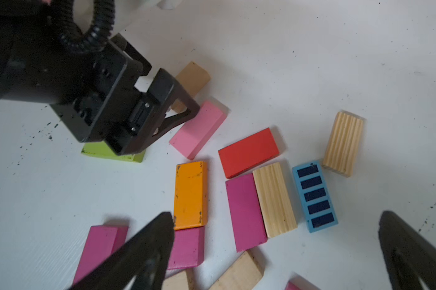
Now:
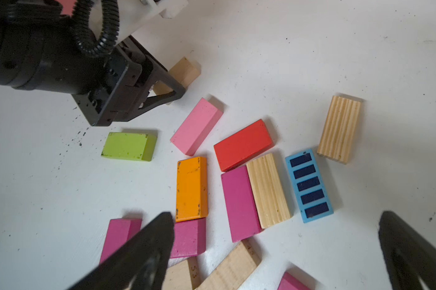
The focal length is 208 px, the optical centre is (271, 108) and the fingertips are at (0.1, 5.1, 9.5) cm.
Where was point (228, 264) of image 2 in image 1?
[232, 274]
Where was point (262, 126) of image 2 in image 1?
[269, 135]
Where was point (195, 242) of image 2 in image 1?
[196, 252]
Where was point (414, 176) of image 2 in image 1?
[406, 192]
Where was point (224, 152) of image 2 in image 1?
[229, 158]
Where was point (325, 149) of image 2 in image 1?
[331, 162]
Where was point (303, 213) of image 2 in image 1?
[309, 223]
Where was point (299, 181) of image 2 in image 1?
[306, 192]
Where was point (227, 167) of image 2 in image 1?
[232, 174]
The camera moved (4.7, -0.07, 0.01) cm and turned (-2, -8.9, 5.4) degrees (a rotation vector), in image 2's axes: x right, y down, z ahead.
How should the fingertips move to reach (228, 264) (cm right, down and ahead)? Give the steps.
Match in image 1: (232, 274)
Lens distortion: small
With the camera's turn undone = (232, 274) rotated by (2, 8.9, -5.4) degrees = (280, 262)
Parallax in x = 280 - 228 = 52 px
Pixels from centre = 280 - 271 = 9 px
Depth = (focal length * move right - pixels from centre * move ahead) / parallax = (208 * 4.7 - 9 * 0.01) / 52 = (977.6 - 0.09) / 52 = 977.51 / 52 = 18.8 cm
Right of the camera ~ -3.9 cm
Down from the camera ~ 13.2 cm
From the fingertips = (right, down, depth) - fingertips = (-3.9, 13.2, 18.8) - (0.1, 5.1, 9.5) = (-4.0, 8.1, 9.3) cm
Would the fingertips close on that exact spot? no
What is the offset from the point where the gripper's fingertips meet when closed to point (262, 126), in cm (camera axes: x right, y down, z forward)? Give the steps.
Match in image 1: (269, 135)
Lens distortion: small
With the camera's turn undone = (269, 135) rotated by (2, 8.9, -5.4) degrees = (304, 126)
Parallax in x = 304 - 262 = 42 px
Pixels from centre = 304 - 271 = 33 px
Depth = (focal length * move right - pixels from centre * move ahead) / parallax = (208 * 4.7 - 33 * 0.01) / 42 = (977.6 - 0.33) / 42 = 977.27 / 42 = 23.3 cm
Right of the camera = (x - centre x) * depth / focal length = (262 - 271) * 23.3 / 208 = -1.0 cm
Down from the camera = (y - centre y) * depth / focal length = (126 - 108) * 23.3 / 208 = 2.0 cm
From the fingertips = (right, down, depth) - fingertips = (-1.0, 2.0, 23.3) - (0.1, 5.1, 9.5) = (-1.1, -3.1, 13.8) cm
Would the fingertips close on that exact spot? no
